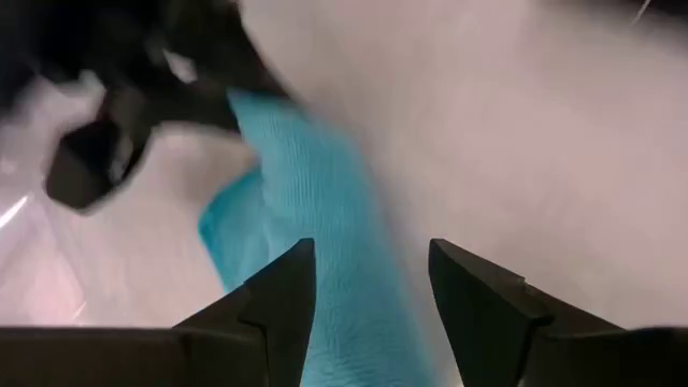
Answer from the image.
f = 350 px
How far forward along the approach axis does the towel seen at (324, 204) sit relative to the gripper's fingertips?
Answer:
6.3cm
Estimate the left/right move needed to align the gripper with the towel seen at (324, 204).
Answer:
left 2.2cm
